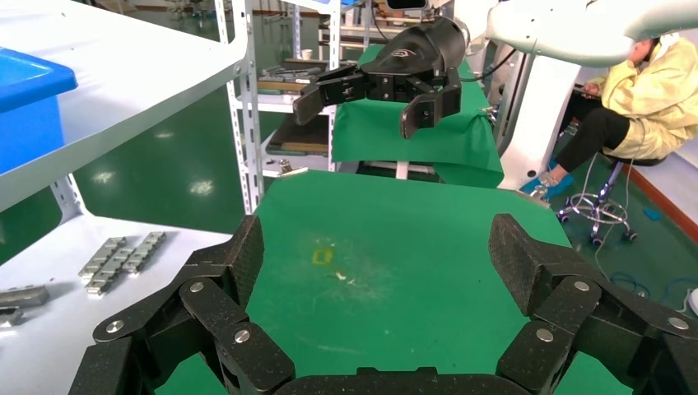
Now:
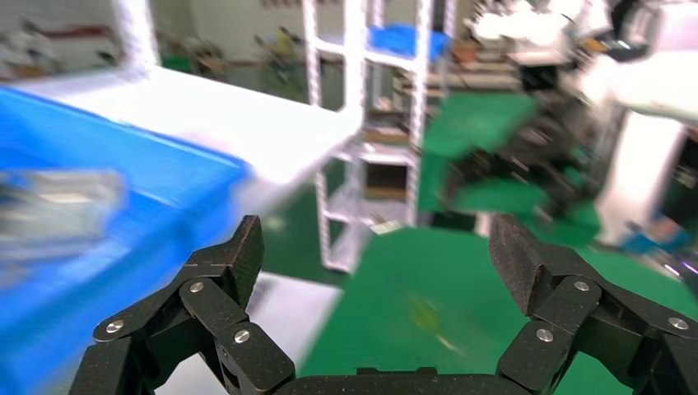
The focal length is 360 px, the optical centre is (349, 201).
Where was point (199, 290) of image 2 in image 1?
on the gripper
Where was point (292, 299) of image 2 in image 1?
[191, 249]
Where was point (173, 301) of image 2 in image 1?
on the gripper
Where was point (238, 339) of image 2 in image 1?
on the gripper
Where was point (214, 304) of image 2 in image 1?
on the gripper
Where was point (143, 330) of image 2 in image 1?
on the gripper
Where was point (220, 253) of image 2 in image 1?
on the gripper
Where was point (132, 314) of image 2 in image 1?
on the gripper
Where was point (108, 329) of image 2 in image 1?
on the gripper
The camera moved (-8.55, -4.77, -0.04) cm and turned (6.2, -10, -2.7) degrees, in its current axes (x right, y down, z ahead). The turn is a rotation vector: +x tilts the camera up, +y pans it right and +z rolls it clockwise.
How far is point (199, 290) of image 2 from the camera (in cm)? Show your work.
In image 1: it moves with the camera, so can't triangulate
Estimated depth ≈ 10.4 cm
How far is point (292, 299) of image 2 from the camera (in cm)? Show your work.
In image 1: (191, 249)
Lens distortion: small
With the camera's turn undone = (191, 249) rotated by (-6.2, 10, 2.7) degrees = (256, 280)
Shift in x = 256 − 292 = -36 px
Pixels from centre = 256 − 349 = -93 px
Depth = (focal length × move right − pixels from centre × move ahead) / shift = (360 × (-8.55) − (-93) × (-0.04)) / (-36) = (-3078 − 3.72) / (-36) = -3081.72 / (-36) = 85.6 cm
